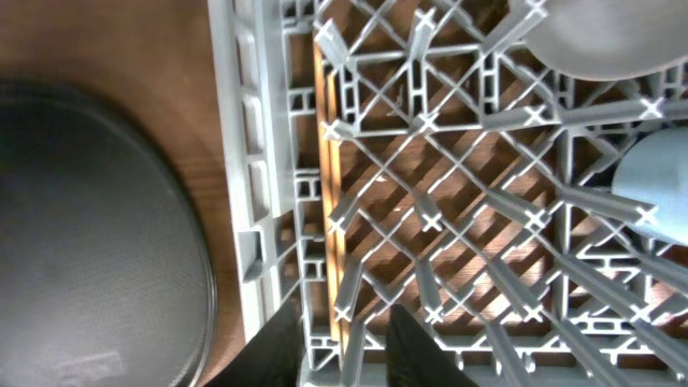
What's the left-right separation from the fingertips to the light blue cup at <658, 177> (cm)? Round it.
right 19 cm

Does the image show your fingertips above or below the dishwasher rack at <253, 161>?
below

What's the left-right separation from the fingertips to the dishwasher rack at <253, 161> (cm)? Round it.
left 5 cm

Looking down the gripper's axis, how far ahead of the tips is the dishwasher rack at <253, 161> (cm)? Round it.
13 cm

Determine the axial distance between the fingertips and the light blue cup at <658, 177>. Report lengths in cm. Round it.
12 cm

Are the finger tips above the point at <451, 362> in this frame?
yes

